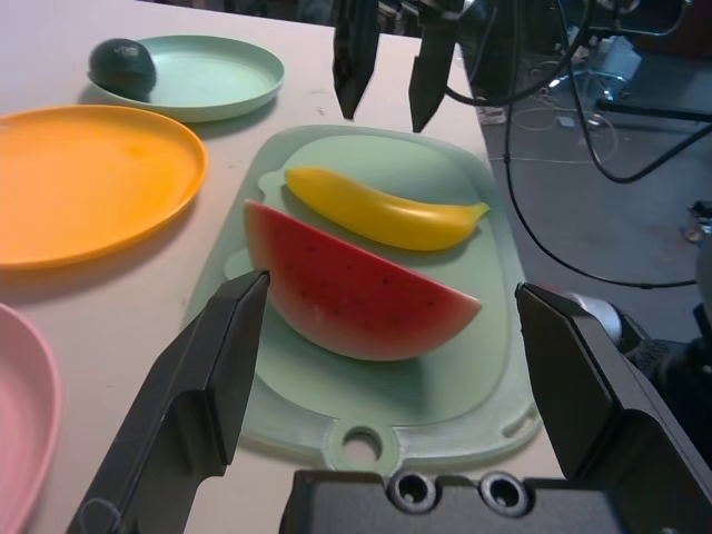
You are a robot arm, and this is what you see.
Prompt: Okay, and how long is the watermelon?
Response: Measured along its longest side, the watermelon is about 11.2 centimetres.

